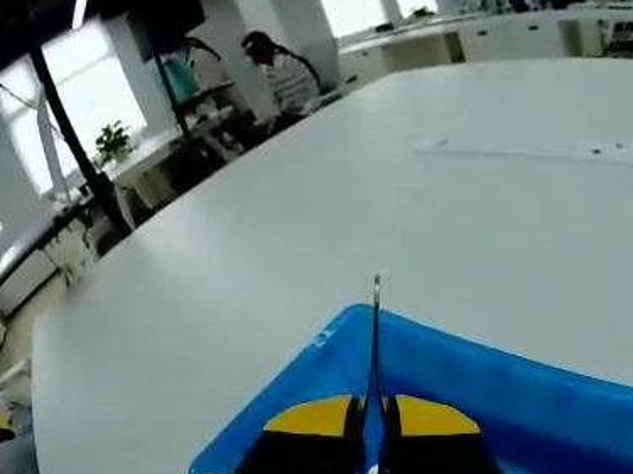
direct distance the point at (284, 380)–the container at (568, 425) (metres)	0.127
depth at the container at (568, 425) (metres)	0.104
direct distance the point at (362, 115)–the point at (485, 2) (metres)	5.366
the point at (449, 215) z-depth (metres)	0.303
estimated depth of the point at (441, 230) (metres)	0.288
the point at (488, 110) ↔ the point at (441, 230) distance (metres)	0.322
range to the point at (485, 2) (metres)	4.140
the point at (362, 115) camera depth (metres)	0.707
